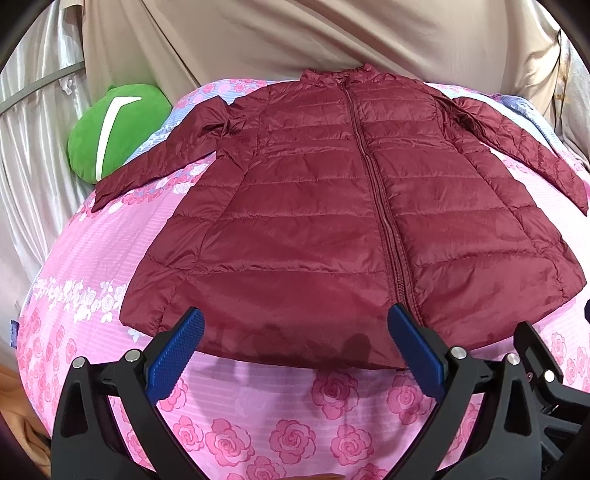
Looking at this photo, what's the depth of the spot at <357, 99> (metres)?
0.382 m.

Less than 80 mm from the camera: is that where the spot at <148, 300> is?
No.

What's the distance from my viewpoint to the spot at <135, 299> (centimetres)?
17.3 cm.

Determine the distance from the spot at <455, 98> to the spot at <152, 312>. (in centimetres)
69.4 cm.

